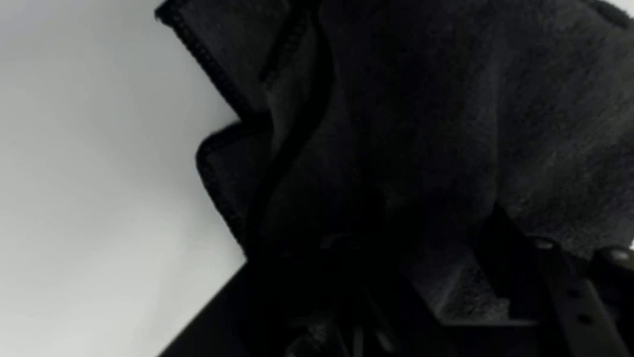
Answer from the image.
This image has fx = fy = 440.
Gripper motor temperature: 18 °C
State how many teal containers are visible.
There are no teal containers visible.
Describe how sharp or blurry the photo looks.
The photo looks soft and somewhat blurry.
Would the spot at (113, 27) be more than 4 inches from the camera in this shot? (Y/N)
Y
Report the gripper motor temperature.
18 °C
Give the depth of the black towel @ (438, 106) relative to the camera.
about 5.3 inches
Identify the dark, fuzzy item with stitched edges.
It is a dark cloth, likely a towel.
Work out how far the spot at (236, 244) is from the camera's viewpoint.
about 6.8 inches
